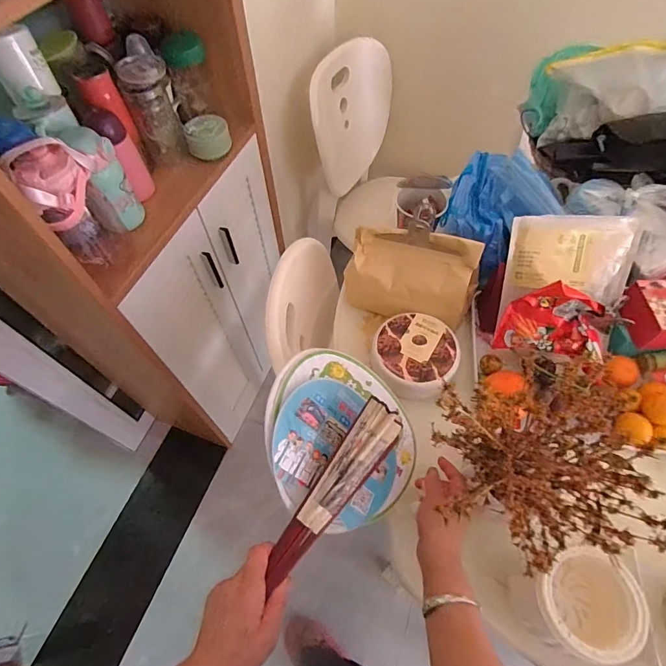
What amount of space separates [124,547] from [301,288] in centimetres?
101.5

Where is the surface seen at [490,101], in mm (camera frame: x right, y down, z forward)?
(560, -822, 1423)

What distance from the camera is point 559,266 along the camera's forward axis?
0.605 meters

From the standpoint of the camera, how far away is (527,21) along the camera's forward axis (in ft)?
4.154

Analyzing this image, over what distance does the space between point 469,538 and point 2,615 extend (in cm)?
125.5

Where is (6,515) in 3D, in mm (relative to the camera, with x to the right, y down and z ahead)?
(-1000, 559, 1203)

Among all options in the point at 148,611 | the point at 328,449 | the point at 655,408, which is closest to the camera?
the point at 328,449

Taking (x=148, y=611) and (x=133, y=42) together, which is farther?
(x=148, y=611)

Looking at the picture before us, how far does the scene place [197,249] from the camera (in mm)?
825

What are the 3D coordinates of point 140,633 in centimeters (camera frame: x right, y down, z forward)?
(-50.7, 79.4, 103.9)

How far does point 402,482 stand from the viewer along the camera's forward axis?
1.767ft

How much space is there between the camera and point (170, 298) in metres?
0.806

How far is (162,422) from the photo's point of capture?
1.301 metres

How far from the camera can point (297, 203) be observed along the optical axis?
1.254 m

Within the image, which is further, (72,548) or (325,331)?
(72,548)

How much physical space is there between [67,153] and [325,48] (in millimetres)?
853

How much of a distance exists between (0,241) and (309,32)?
0.860 m

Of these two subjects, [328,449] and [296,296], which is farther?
[296,296]

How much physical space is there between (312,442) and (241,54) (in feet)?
2.506

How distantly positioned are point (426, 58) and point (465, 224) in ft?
3.378

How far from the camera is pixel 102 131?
2.175 ft

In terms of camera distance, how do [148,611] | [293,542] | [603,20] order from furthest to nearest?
[603,20] → [148,611] → [293,542]

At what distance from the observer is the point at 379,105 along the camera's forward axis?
3.763 feet
